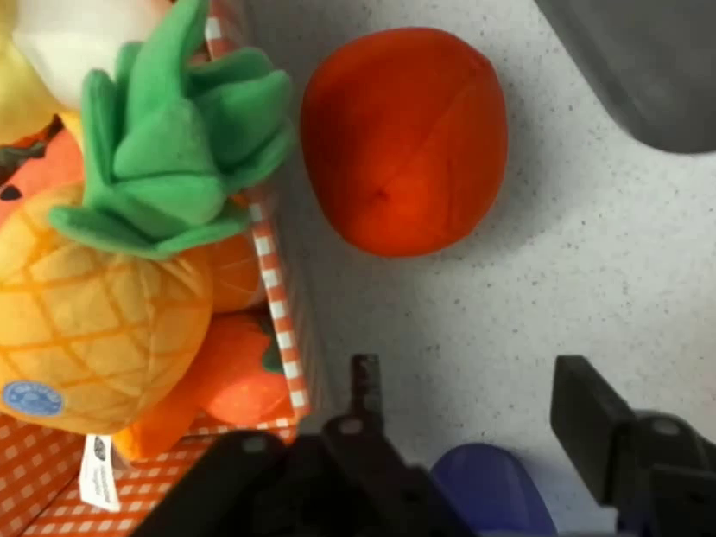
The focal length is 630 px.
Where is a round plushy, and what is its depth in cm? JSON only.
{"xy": [403, 105], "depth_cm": 19.7}
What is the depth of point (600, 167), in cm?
26.0
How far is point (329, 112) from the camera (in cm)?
19.9
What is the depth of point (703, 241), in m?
0.260
